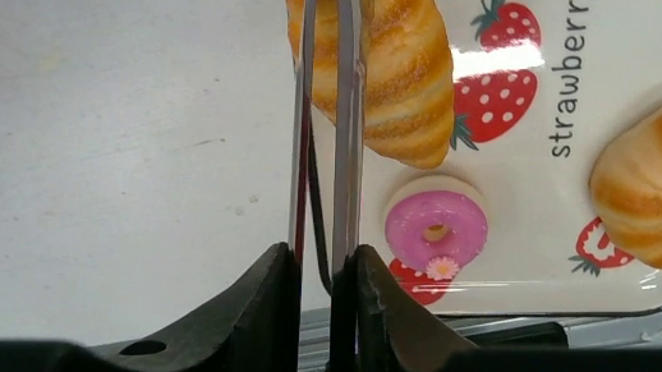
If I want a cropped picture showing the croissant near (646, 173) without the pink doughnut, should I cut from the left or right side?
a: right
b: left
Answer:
b
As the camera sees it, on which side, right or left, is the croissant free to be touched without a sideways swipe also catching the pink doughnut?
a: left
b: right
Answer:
b
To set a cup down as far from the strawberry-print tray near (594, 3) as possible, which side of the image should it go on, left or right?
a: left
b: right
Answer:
a
